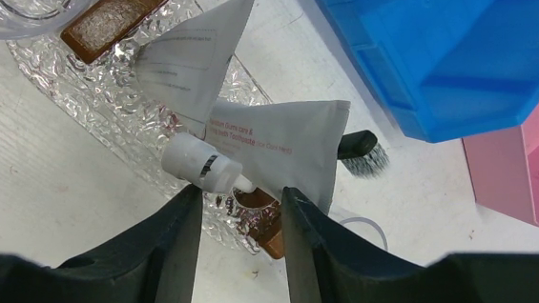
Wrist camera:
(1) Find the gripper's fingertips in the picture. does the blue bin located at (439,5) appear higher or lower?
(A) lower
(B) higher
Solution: B
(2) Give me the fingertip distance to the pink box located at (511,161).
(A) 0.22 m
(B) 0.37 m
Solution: B
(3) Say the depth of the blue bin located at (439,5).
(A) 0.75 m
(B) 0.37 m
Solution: B
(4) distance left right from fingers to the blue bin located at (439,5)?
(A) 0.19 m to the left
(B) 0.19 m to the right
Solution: B
